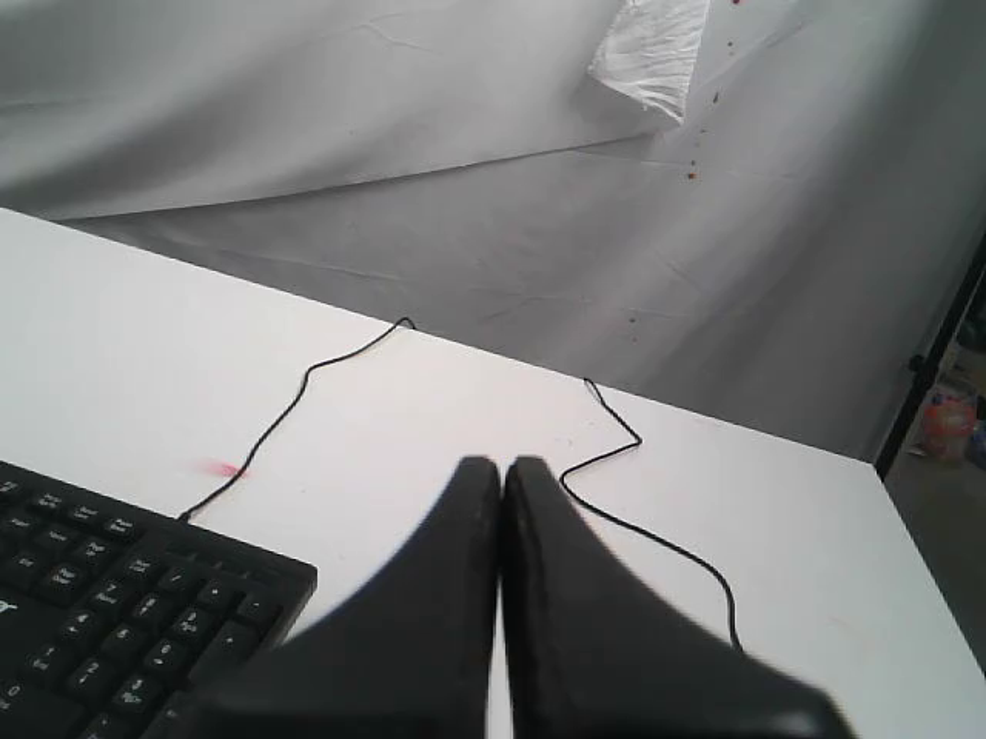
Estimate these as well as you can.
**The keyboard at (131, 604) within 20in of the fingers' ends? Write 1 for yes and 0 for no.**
1

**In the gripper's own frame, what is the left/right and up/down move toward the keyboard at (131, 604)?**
left: 6.1in and down: 5.9in

